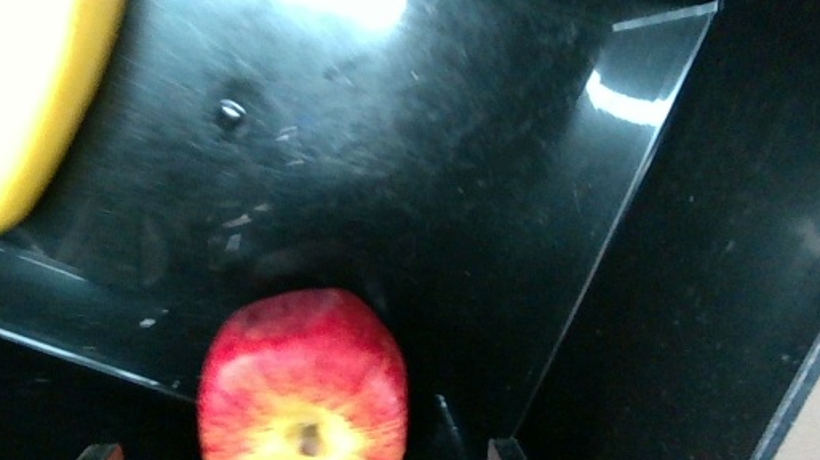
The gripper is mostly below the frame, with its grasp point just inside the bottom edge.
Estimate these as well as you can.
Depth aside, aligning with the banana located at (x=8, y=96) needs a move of 9 cm left and 10 cm up.
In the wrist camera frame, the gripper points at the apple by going up.
